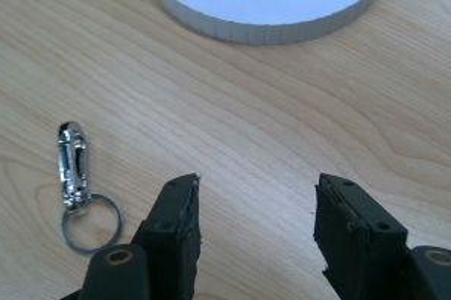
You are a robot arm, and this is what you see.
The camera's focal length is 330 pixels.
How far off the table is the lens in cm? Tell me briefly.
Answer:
It's 16.1 centimeters up.
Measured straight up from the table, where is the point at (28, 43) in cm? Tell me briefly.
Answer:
Its height is 0.0 centimeters.
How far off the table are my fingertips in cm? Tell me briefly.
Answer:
The drop is 5.3 centimeters.
